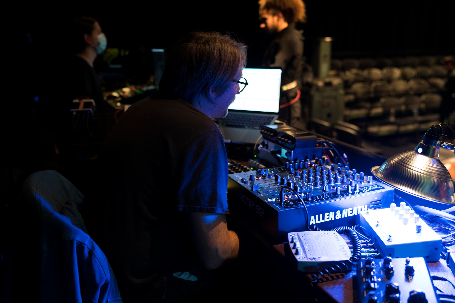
Prompt: How long would the open laptop be if I held it up to a ruler in meters? Number only.
Response: 0.34

Prompt: What depth would a depth sensor at the camera report for the open laptop in meters? Number only.
Response: 1.71

Prompt: how far is it the open laptop at column 253, row 106 to the white control panel at column 401, row 233
(Unit: meters) Number only.
Response: 0.88

Prompt: how far away is the white control panel at column 401, row 233 from the camera in this shot
(Unit: meters) Number only.
Response: 0.97

